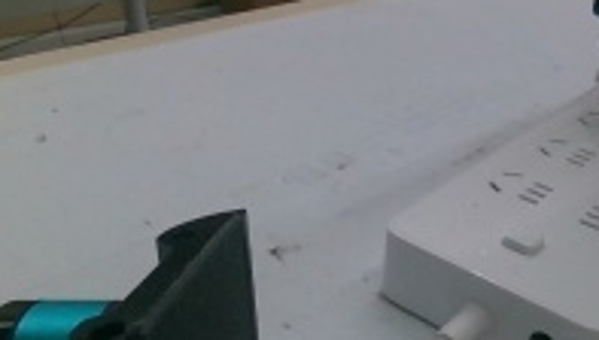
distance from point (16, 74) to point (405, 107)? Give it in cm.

About 23.2 centimetres

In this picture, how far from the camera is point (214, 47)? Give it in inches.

About 18.9 inches

